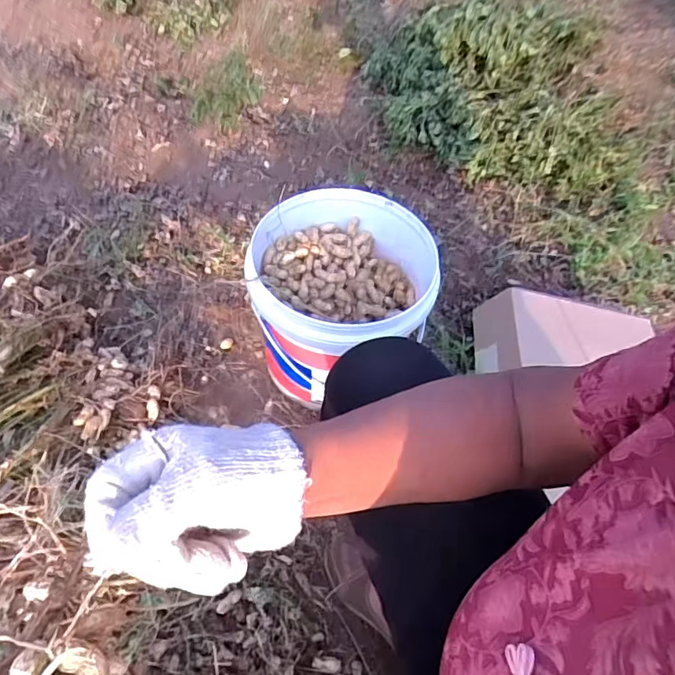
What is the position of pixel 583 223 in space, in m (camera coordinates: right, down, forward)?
(0.547, -0.254, 1.174)

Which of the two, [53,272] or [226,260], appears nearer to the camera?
[53,272]

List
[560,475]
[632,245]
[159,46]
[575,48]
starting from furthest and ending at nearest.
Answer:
1. [159,46]
2. [575,48]
3. [632,245]
4. [560,475]

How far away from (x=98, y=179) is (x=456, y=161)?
0.915m

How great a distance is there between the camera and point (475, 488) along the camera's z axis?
0.368 meters

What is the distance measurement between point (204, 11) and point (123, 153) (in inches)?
38.53

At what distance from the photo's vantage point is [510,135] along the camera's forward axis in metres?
1.299

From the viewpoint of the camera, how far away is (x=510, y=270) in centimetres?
118.4

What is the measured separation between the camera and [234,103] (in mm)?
1472

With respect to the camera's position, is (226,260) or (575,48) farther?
(575,48)

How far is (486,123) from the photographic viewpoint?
1.306 metres

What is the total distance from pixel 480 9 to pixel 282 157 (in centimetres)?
62.0

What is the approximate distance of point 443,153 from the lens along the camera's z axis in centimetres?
141.0

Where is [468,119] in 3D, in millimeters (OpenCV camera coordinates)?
(346, -580, 1383)

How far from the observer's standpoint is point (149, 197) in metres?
1.207

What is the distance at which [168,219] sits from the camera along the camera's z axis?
112.3 centimetres

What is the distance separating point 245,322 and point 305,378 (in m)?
0.240

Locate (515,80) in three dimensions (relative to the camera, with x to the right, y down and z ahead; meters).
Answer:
(0.476, -0.689, 1.402)

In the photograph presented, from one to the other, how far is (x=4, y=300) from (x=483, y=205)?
108.7 centimetres

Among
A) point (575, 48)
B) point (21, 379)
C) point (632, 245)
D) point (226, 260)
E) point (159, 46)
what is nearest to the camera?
point (21, 379)

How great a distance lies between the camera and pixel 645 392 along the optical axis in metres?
0.267

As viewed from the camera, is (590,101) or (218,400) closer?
(218,400)

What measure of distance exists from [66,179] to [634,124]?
64.29 inches
